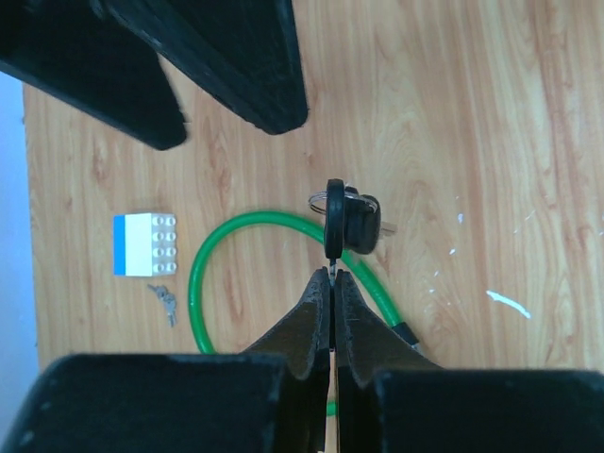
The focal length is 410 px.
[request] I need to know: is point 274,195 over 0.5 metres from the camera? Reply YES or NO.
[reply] NO
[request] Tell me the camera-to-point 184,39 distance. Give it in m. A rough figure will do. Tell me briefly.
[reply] That's 0.07 metres.
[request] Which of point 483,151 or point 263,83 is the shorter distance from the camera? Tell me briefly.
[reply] The nearer one is point 263,83.
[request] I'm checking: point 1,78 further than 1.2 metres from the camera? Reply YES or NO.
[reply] NO
